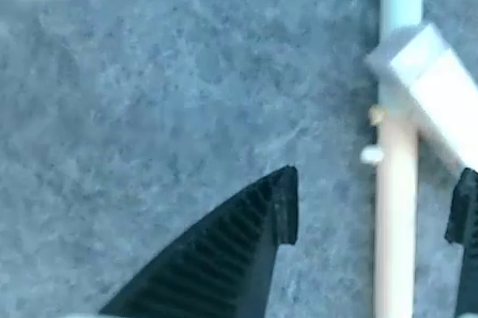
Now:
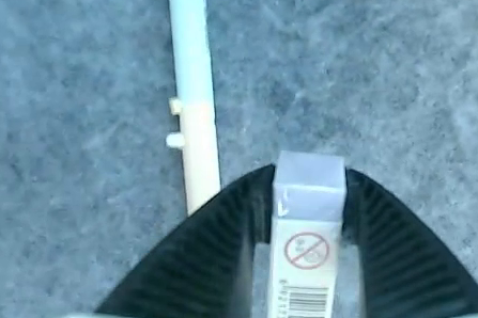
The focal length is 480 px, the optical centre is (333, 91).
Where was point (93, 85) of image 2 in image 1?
[275, 81]
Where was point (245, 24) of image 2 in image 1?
[460, 24]
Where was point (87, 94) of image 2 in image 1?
[267, 90]
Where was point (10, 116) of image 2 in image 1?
[177, 108]
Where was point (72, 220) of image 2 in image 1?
hidden
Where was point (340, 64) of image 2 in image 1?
out of view
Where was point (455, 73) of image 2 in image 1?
out of view
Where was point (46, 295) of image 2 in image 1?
hidden
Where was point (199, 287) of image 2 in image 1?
on the gripper
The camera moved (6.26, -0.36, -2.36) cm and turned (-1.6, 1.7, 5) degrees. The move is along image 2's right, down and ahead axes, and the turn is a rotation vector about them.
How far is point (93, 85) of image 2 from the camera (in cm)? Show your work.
Same point in image 1: (275, 81)
Lens distortion: small
With the camera's turn undone = (275, 81) rotated by (1.6, -1.7, -5) degrees = (259, 73)
Disparity in x = 259 − 93 = 166 px
Pixels from centre = 259 − 333 = -74 px
Depth = (focal length × move right − pixels from centre × move ahead) / disparity = (480 × 6.26 − (-74) × (-2.36)) / 166 = (3004.8 − 174.64) / 166 = 2830.16 / 166 = 17.0 cm
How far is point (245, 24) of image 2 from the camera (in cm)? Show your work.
Same point in image 1: (460, 24)
Lens distortion: small
With the camera's turn undone = (460, 24) rotated by (1.6, -1.7, -5) degrees = (439, 1)
Disparity in x = 439 − 245 = 194 px
Pixels from centre = 439 − 333 = 106 px
Depth = (focal length × move right − pixels from centre × move ahead) / disparity = (480 × 6.26 − 106 × (-2.36)) / 194 = (3004.8 − (-250.16)) / 194 = 3254.96 / 194 = 16.8 cm
